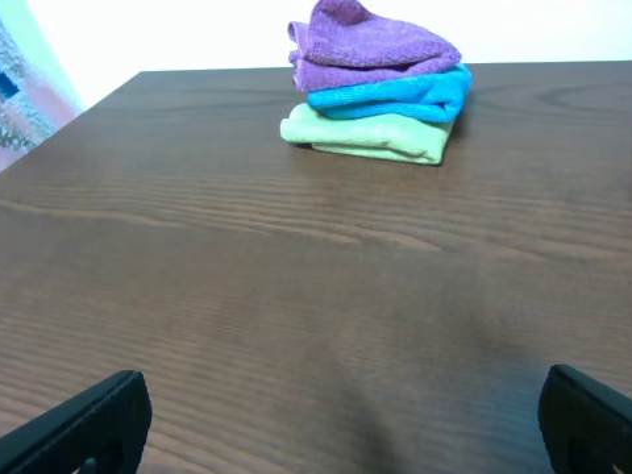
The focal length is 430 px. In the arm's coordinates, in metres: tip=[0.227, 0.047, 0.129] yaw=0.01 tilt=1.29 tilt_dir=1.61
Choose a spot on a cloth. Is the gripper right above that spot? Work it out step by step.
Cloth: at (387, 137)
Where the gripper would land: below the picture
Offset right in the picture ~ 0.035 m
Offset up in the picture ~ 0.298 m
Picture right, in the arm's axes = (cos(yaw), sin(yaw)) = (cos(0.01), sin(0.01)) = (1.000, 0.010)
Picture up, in the arm's axes = (-sin(yaw), cos(yaw)) = (-0.010, 1.000)
Move = offset right * picture right + offset up * picture up = 0.035 * (1.000, 0.010) + 0.298 * (-0.010, 1.000) = (0.032, 0.298) m
Target = tip + move = (0.227, 0.047) + (0.032, 0.298) = (0.259, 0.345) m
Length of the move = sqrt(0.032**2 + 0.298**2) = 0.300 m
Lined up (within 0.02 m)? 0.300 >= 0.02, so no
